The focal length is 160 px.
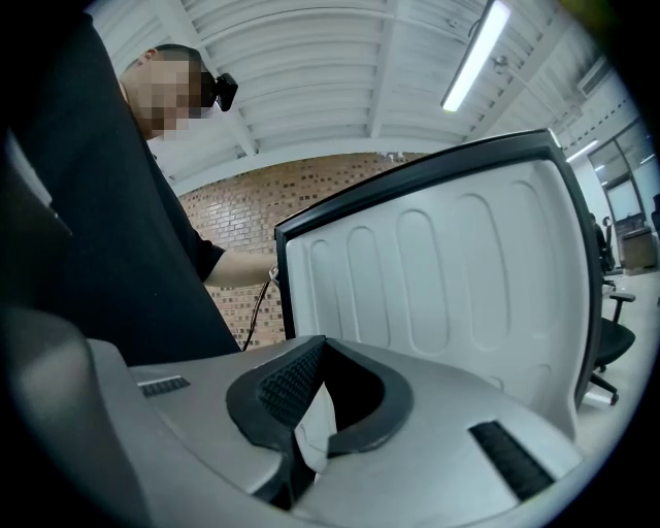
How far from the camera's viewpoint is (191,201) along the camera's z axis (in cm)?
160.8

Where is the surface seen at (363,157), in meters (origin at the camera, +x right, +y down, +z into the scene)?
(0.378, -1.148, 1.532)

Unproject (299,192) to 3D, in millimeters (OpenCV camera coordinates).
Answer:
(-310, -701, 1517)

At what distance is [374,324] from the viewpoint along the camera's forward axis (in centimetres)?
15.2

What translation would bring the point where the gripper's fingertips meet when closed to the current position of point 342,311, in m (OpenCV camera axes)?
(0.022, 0.007, 0.069)

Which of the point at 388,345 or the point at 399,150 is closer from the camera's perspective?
the point at 388,345

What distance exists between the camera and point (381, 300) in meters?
0.150

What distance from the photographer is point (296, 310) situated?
0.198m

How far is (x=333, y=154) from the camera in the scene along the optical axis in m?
1.548

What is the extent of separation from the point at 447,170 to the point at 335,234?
5.16 inches

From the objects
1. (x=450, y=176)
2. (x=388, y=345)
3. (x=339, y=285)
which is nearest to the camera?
(x=450, y=176)

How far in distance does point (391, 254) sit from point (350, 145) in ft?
6.336

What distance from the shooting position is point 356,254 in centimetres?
16.7

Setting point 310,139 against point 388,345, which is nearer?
point 388,345

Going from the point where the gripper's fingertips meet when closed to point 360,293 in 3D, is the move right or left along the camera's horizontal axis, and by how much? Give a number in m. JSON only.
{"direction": "right", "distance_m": 0.040}

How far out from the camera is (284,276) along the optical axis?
0.702 feet

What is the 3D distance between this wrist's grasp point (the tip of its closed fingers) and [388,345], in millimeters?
82

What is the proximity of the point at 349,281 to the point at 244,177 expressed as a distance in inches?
78.80

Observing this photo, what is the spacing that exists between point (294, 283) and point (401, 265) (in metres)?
0.133

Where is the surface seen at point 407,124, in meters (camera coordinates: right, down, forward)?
(0.997, -1.734, 1.482)

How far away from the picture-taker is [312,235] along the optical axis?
201mm

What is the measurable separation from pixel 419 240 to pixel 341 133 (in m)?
2.150

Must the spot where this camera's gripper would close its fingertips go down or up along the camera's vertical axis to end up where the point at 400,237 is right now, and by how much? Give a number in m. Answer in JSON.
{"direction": "up", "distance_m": 0.074}

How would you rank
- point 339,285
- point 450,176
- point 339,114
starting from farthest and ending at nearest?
point 339,114 → point 339,285 → point 450,176

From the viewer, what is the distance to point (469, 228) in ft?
0.339

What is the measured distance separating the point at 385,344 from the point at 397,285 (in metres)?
0.063

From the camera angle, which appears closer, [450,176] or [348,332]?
[450,176]
